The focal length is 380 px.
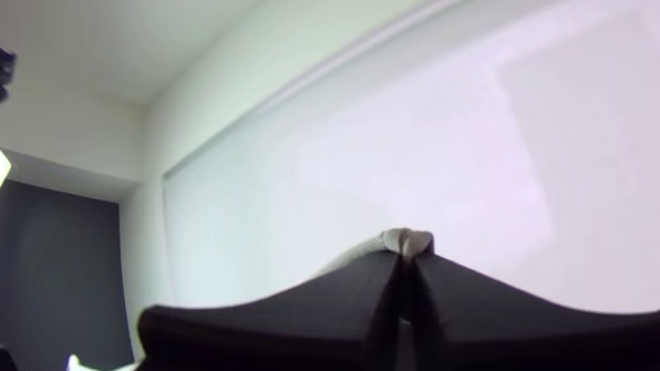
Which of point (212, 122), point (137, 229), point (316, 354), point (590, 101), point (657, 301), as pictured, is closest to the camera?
point (316, 354)

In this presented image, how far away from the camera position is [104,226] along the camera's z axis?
5.529ft

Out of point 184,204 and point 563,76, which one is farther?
point 184,204

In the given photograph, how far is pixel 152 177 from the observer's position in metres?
1.510

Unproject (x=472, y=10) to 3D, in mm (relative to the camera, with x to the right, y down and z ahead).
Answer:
(294, -378, 714)

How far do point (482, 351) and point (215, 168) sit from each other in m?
1.227

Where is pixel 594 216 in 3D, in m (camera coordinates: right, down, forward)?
(0.441, 0.061, 0.532)

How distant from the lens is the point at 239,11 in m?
1.229

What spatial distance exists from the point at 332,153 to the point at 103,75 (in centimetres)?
121.2

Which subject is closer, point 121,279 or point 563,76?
point 563,76

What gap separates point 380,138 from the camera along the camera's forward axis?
0.818 m

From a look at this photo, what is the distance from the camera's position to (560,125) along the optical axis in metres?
0.583

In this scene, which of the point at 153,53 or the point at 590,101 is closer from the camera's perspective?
the point at 590,101

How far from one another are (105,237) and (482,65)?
1.826 meters

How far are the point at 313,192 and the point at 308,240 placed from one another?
11.8 cm

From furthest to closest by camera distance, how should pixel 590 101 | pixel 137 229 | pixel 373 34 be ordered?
pixel 137 229
pixel 373 34
pixel 590 101

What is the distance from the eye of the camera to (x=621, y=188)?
505 mm

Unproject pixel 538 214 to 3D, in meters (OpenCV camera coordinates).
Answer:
(0.362, 0.056, 0.595)

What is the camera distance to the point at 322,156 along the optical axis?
2.995 ft

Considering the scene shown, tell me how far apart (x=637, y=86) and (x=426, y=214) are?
0.478 meters

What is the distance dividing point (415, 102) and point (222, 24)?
2.888 feet

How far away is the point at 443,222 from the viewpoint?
2.320ft

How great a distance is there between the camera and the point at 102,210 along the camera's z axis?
5.553 feet
